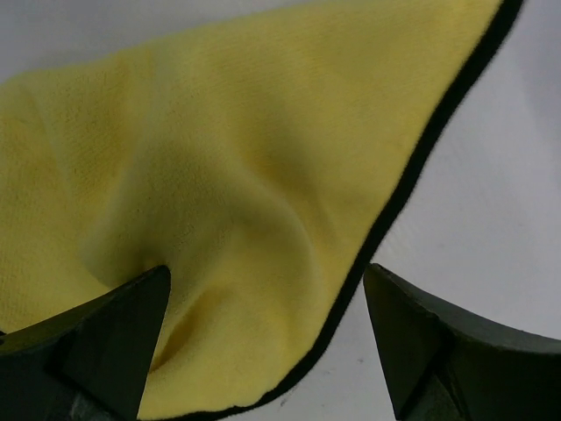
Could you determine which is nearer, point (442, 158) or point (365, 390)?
point (442, 158)

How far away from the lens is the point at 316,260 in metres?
0.176

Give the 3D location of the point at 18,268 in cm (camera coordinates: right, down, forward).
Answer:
(-11.3, 2.3, 14.3)

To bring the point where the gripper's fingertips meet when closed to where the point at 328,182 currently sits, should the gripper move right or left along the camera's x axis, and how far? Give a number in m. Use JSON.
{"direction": "right", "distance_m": 0.028}

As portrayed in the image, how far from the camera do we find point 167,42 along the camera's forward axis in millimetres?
130

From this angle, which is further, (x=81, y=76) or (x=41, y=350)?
(x=81, y=76)

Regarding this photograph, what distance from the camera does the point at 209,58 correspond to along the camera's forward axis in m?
0.129

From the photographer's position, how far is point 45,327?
82 mm

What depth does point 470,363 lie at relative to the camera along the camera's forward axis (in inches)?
2.63

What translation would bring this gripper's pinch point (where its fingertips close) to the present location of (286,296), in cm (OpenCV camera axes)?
(0.8, 1.8, 2.8)

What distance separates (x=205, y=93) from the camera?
130 mm

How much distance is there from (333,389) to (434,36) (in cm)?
20.1

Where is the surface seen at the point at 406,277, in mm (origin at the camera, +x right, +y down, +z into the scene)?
(67, 36, 191)

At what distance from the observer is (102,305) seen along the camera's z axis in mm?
96

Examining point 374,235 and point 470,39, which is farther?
point 374,235

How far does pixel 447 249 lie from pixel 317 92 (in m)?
0.113

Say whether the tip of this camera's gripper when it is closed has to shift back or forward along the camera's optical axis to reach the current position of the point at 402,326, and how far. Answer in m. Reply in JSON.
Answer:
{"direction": "back", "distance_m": 0.045}

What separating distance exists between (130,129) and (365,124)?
0.331ft

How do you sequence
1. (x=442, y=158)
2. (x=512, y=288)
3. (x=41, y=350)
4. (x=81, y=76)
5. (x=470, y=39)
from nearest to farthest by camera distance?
(x=41, y=350)
(x=81, y=76)
(x=470, y=39)
(x=442, y=158)
(x=512, y=288)

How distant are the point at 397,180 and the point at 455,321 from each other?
9.8cm

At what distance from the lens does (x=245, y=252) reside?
0.160m

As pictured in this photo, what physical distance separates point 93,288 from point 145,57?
0.101m

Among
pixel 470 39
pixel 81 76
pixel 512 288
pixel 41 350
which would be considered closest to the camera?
pixel 41 350

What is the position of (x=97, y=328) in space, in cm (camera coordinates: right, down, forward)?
(-4.9, 3.0, 8.8)

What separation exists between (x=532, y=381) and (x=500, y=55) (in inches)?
6.18

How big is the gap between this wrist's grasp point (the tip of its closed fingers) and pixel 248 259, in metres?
0.017

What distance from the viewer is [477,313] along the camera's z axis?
20.5 cm
